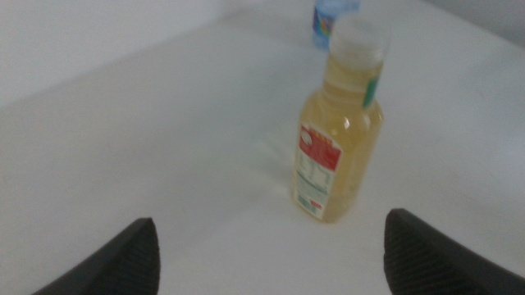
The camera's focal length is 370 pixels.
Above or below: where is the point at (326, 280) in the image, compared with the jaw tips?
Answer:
below
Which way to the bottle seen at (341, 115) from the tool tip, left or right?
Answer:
right
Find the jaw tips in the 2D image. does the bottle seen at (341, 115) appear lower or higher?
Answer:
higher
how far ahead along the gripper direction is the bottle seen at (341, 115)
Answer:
6.8 inches
